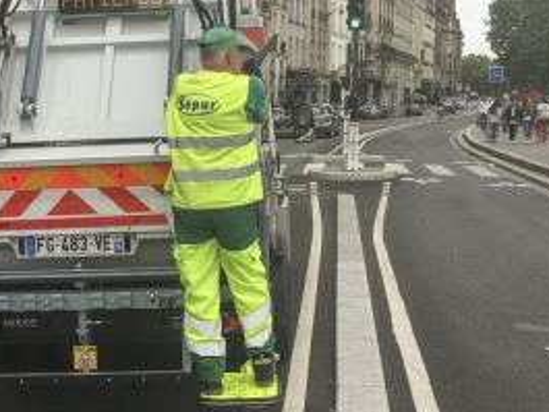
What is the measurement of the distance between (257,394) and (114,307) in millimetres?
793

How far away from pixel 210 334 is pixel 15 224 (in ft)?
3.53

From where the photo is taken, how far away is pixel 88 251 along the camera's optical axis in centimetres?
487

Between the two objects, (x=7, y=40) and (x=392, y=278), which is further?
(x=392, y=278)

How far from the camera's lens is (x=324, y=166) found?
23.0m

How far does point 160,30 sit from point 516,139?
35146 mm

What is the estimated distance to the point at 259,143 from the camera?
527cm

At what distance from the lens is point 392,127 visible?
5742 centimetres

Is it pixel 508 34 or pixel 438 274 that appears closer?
pixel 438 274

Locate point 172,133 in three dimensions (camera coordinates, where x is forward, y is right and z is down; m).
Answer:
(4.70, -0.47, -0.34)

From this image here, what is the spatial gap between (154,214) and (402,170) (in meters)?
18.0

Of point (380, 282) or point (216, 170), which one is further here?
point (380, 282)

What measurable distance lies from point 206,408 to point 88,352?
952mm

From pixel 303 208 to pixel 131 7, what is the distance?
9.66 meters

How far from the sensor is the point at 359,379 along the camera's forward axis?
5.98 meters

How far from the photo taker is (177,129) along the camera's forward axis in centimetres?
468

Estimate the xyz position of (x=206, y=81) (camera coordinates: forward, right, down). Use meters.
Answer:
(4.74, -0.32, -0.58)

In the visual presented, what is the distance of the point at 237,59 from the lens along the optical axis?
489 cm

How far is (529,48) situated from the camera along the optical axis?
203 ft

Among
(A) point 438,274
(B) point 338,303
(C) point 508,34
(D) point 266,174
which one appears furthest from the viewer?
(C) point 508,34

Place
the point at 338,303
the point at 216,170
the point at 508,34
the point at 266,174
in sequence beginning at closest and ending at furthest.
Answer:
the point at 216,170
the point at 266,174
the point at 338,303
the point at 508,34

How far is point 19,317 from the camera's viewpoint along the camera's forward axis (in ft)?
15.9

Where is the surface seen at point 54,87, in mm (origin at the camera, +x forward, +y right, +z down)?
(5873, -1279, -687)
